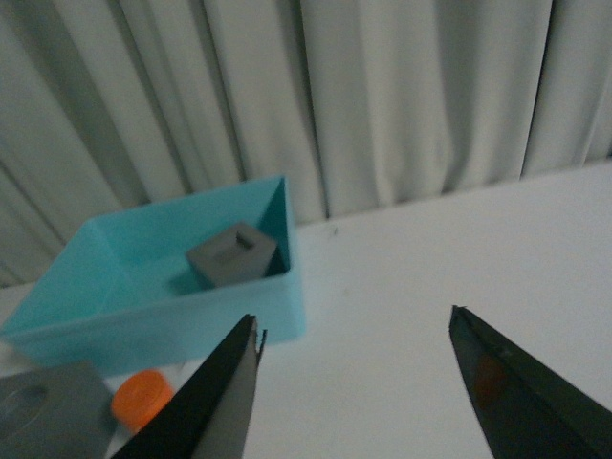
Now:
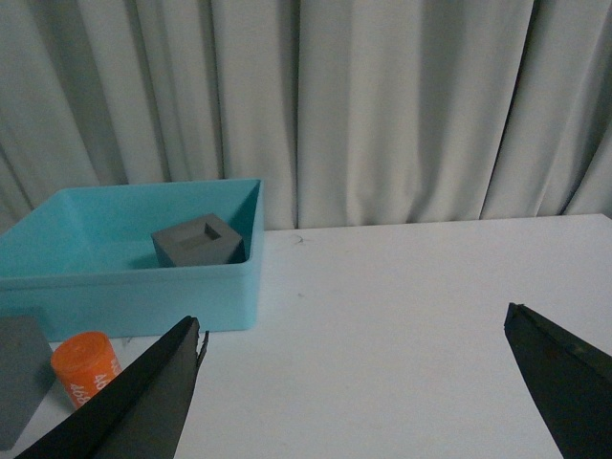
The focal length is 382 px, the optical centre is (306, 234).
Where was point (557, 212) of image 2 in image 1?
[607, 154]
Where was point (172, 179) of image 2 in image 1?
[192, 187]
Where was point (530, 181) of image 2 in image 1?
[573, 129]
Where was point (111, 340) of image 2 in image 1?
[166, 372]
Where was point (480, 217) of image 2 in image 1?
[522, 174]
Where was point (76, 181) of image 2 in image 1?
[100, 208]
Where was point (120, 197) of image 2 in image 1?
[145, 217]
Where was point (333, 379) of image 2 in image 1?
[397, 380]
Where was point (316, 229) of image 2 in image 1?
[349, 217]
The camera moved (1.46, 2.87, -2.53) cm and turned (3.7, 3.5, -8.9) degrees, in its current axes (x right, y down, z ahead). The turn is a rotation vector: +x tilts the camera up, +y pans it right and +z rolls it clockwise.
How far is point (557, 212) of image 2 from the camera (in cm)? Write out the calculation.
Match in image 1: (607, 154)
Lens distortion: small
With the camera's turn undone = (607, 154) rotated by (-3.7, -3.5, 8.9) degrees = (575, 225)
Disparity in x = 575 − 557 = 18 px
Pixels from centre = 575 − 306 = 269 px
Depth = (focal length × move right − pixels from centre × move ahead) ÷ disparity = (382 × 1.46 − 269 × (-2.53)) ÷ 18 = (557.72 − (-680.57)) ÷ 18 = 1238.29 ÷ 18 = 68.8 cm
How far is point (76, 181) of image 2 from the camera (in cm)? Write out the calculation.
Match in image 1: (100, 208)
Lens distortion: small
With the camera's turn undone = (100, 208) rotated by (-3.7, -3.5, 8.9) degrees = (75, 198)
Disparity in y = 198 − 181 = 17 px
Pixels from centre = 198 − 234 = -36 px
Depth = (focal length × move down − pixels from centre × move ahead) ÷ disparity = (382 × 2.87 − (-36) × (-2.53)) ÷ 17 = (1096.34 − 91.08) ÷ 17 = 1005.26 ÷ 17 = 59.1 cm
